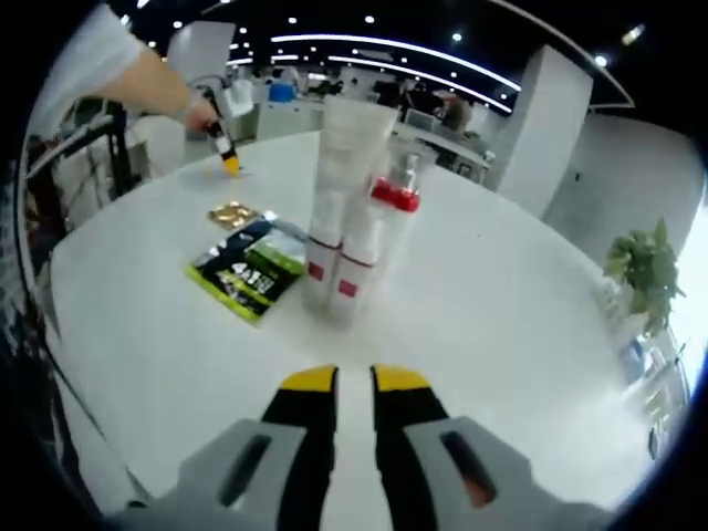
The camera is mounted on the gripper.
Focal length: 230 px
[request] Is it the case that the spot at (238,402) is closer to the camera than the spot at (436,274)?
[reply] Yes.
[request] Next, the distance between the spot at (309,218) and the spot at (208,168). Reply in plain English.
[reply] ~334 mm
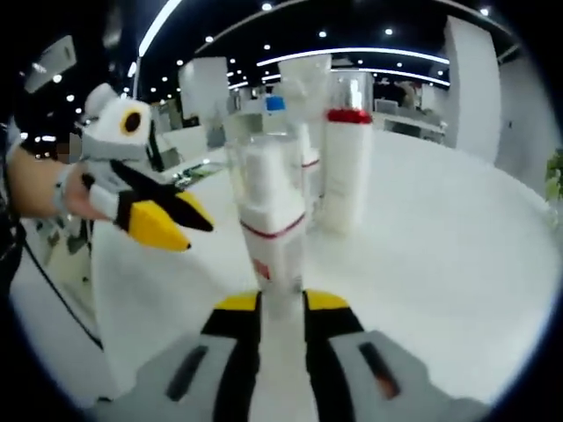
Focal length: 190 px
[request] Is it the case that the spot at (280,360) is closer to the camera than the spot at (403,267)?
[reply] Yes.
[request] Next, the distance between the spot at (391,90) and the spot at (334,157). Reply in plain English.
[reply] ~4164 mm
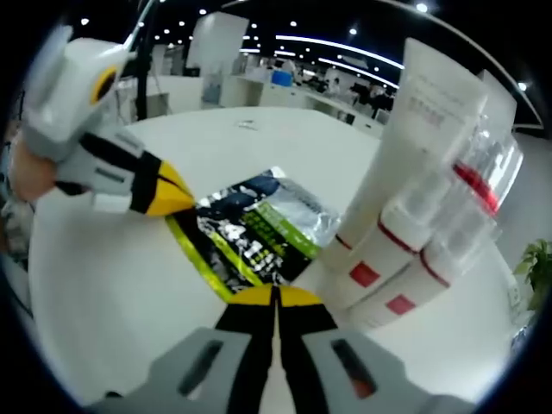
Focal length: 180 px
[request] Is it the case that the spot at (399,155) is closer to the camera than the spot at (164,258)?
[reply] Yes.
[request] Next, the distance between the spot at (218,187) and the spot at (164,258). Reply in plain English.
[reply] ~102 mm
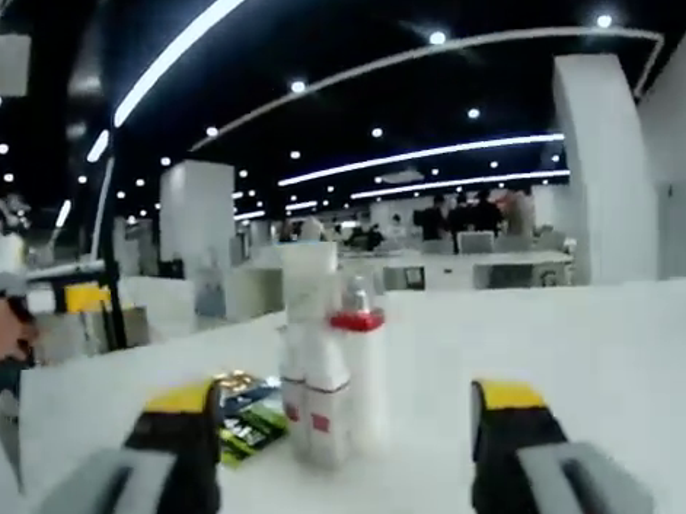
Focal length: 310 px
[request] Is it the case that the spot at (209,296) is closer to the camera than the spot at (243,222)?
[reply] Yes.
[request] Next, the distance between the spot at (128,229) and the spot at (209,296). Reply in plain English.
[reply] ~1980 mm
